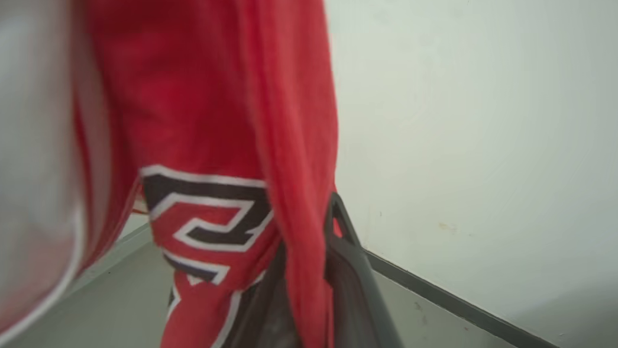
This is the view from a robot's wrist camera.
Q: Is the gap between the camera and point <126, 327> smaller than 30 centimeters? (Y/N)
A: N
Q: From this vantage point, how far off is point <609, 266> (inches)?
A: About 14.0 inches
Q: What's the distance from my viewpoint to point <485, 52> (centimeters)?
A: About 37.0 centimeters
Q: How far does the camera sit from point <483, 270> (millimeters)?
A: About 503 millimeters
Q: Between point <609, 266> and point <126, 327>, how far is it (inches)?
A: About 33.3 inches
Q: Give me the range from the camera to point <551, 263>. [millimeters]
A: About 413 millimeters
